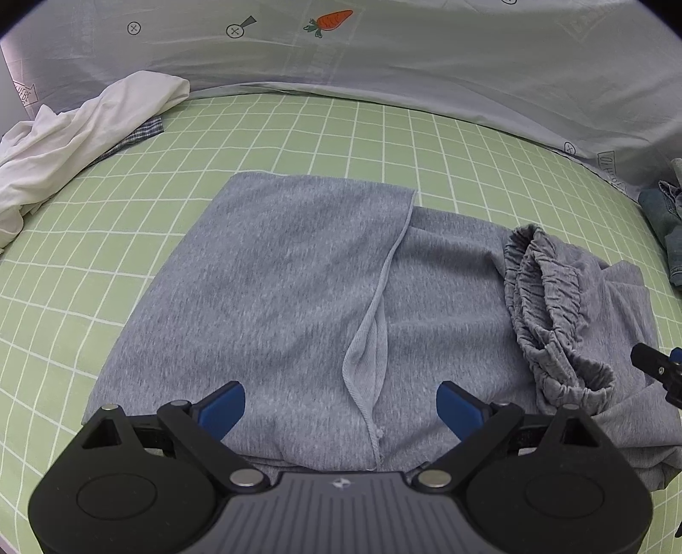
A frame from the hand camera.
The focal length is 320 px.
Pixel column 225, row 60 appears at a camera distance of 14 inches.
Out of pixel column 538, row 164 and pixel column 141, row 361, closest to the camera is pixel column 141, row 361.
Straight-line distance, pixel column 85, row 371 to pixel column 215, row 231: 6 inches.
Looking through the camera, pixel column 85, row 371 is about 7 inches away.
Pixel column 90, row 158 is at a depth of 12 inches.
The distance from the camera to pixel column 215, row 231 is 9 inches.
